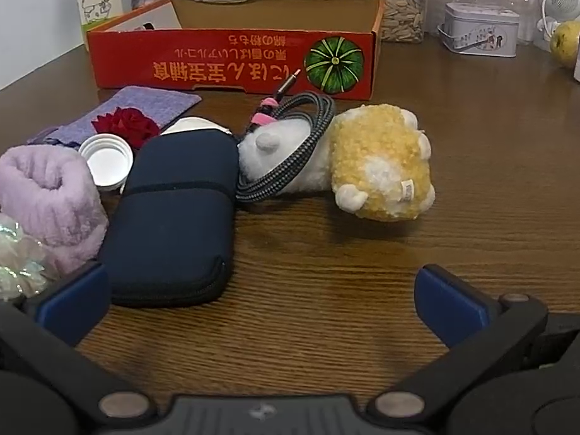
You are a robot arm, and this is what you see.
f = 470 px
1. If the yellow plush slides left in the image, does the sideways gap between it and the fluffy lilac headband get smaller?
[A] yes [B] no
[A]
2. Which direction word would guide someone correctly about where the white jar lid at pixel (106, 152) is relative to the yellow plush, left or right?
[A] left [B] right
[A]
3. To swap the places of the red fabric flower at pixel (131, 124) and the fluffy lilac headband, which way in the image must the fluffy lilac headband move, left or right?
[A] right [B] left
[A]
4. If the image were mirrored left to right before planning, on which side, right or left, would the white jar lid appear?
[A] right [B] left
[A]
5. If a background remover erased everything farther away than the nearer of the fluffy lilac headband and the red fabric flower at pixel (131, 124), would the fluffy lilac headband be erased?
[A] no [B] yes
[A]
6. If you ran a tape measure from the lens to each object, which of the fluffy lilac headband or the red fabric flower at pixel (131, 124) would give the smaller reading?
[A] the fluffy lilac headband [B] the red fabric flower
[A]
